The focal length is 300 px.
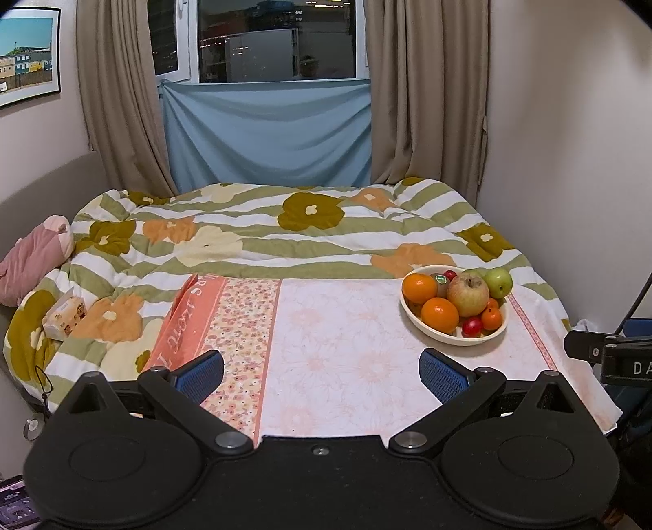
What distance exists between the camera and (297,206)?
118.7 cm

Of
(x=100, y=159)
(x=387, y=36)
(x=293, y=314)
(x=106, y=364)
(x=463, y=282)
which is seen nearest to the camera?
(x=463, y=282)

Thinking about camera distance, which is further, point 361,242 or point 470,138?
point 470,138

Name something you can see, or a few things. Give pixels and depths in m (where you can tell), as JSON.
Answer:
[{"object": "pink floral cloth", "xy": [338, 326], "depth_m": 0.481}, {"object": "large yellow-red apple", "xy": [469, 294], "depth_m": 0.431}, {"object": "red plum", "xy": [473, 327], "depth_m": 0.435}, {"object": "flowered green-striped duvet", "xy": [285, 228], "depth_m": 1.112}, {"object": "cream bowl", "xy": [412, 316], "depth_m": 0.444}, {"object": "pink plush", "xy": [35, 261]}]

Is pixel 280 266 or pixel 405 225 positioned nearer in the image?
pixel 280 266

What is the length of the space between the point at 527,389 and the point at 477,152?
1.680m

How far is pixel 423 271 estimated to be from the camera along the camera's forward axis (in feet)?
1.804

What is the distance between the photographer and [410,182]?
136.9cm

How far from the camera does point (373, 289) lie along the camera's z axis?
0.556 meters

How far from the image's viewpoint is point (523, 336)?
17.42 inches

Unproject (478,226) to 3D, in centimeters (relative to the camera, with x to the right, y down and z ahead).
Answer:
(64.0, -23.2, 111.0)

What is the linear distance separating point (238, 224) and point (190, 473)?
116.0cm

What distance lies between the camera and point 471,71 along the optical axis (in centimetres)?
113.3

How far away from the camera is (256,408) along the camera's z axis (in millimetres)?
361

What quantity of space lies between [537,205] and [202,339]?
52.90 inches

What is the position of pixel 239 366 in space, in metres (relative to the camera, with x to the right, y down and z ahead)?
(-0.116, 0.119, 0.415)

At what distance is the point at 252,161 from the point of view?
5.170ft

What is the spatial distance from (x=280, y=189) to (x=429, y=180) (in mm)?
684
